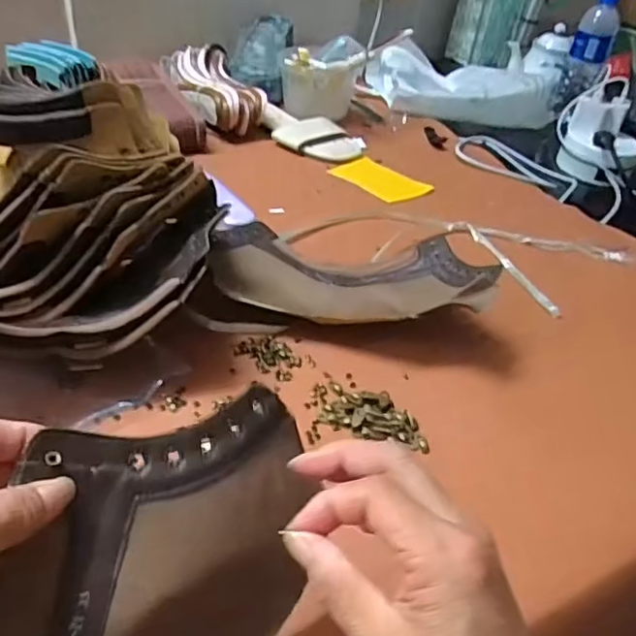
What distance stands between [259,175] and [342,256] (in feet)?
0.689

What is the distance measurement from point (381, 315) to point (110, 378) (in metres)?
0.234

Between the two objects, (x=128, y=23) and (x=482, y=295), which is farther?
(x=128, y=23)

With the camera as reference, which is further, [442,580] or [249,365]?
[249,365]

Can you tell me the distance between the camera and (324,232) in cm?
68.0

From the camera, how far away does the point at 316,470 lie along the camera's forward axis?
26.0 centimetres

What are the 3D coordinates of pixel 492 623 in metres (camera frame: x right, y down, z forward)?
(0.062, 0.108, 0.208)

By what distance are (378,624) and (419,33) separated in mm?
1293

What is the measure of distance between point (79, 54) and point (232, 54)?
0.291 m

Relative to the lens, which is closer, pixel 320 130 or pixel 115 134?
pixel 115 134

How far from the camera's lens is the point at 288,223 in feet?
2.301

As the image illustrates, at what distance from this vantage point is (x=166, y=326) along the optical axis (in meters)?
0.513

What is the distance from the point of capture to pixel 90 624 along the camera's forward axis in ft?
0.786

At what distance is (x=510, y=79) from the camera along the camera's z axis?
1020 millimetres

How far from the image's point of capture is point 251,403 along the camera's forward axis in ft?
0.971

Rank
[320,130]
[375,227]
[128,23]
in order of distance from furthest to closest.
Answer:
[128,23] > [320,130] > [375,227]

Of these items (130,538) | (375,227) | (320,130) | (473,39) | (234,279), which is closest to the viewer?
(130,538)

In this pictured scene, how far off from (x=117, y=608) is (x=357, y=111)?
0.877 m

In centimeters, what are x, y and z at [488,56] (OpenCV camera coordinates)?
(35.5, -54.5, 123.3)

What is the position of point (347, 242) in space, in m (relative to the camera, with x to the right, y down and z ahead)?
(0.033, -0.085, 0.670)

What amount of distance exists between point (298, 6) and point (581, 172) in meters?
0.659

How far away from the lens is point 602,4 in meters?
0.976

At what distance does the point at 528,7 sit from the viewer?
119.2cm
